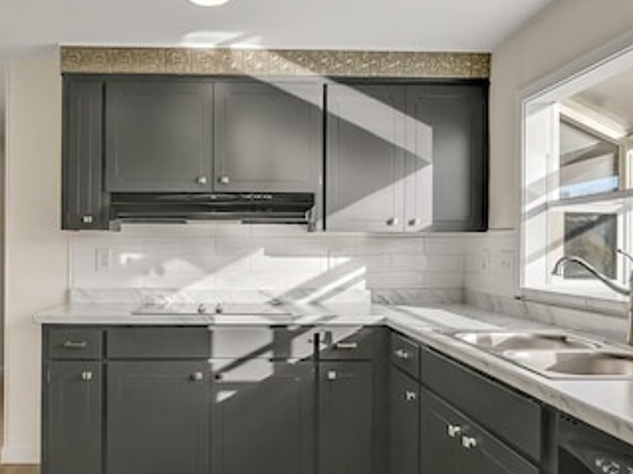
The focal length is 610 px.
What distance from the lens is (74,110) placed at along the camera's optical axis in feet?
10.4

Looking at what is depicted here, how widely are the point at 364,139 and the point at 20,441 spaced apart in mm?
2591

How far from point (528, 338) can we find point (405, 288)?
1288 millimetres

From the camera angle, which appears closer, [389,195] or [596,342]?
[596,342]

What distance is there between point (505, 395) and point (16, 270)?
275 centimetres

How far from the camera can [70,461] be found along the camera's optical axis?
2794mm

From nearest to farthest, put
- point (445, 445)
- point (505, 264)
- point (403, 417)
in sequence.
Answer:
1. point (445, 445)
2. point (403, 417)
3. point (505, 264)

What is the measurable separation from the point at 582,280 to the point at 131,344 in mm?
2130

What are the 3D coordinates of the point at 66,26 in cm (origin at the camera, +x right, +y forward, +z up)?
(-121, 291, 101)

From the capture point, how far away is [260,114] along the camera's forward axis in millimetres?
3315

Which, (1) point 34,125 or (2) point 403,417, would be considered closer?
(2) point 403,417

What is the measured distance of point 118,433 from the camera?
2.83 meters

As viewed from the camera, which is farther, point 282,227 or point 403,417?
point 282,227

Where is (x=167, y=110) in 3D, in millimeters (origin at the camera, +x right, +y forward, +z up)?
(-805, 3250, 673)

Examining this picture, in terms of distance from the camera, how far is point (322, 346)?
298 centimetres

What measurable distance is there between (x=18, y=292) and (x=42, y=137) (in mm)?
893

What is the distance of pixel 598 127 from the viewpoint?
2.82 meters

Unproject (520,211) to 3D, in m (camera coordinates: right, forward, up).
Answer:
(0.97, 3.09, 0.12)

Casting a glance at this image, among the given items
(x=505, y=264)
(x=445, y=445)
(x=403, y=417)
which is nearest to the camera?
(x=445, y=445)

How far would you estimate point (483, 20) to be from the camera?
9.89 feet

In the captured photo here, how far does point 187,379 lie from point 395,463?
1.06 m

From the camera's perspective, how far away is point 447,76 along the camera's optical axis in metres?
3.49

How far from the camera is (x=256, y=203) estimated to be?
129 inches
